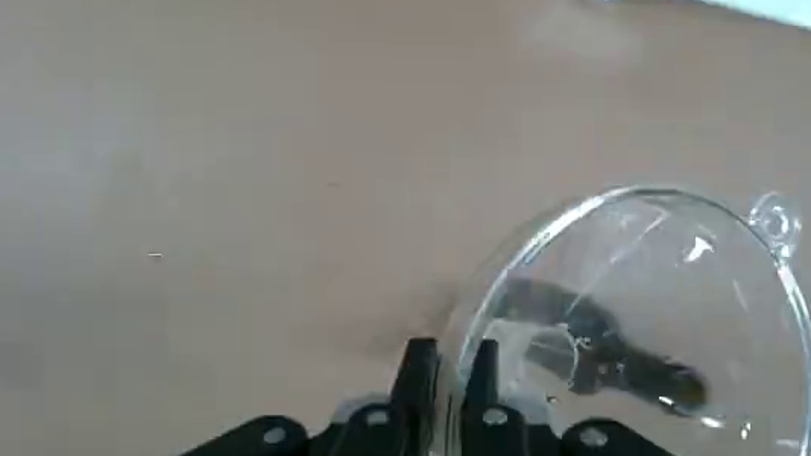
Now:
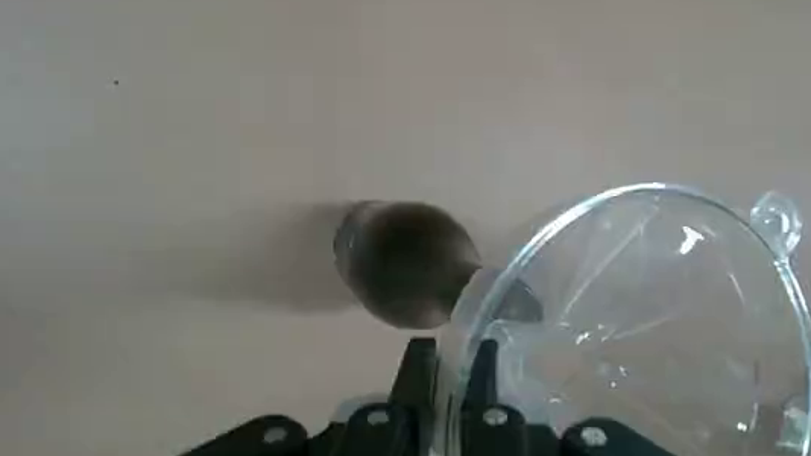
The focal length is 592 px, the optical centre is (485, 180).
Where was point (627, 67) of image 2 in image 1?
[732, 165]
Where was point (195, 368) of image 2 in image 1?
hidden
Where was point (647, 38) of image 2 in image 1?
[749, 139]
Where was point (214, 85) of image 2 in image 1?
[399, 186]
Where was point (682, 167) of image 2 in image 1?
hidden
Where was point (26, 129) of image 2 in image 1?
[264, 221]
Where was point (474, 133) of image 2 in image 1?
hidden
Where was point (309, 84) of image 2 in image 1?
[470, 184]
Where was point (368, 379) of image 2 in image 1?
hidden
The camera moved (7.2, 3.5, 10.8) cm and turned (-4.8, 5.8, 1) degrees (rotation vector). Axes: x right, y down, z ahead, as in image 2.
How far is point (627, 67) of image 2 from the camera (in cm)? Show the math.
In image 1: (732, 165)
Lens distortion: small
Corrected for the turn = (732, 165) rotated by (4.8, -5.8, -1) degrees = (665, 113)
Parallax in y = 113 - 67 = 46 px
Pixels from centre = 113 - 180 = -67 px
Depth = (focal length × move down - pixels from centre × move ahead) / parallax = (592 × 3.5 - (-67) × 10.8) / 46 = (2072 - (-723.6)) / 46 = 2795.6 / 46 = 60.8 cm
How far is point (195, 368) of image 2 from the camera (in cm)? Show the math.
In image 1: hidden, so can't triangulate
Estimated depth ≈ 46.2 cm
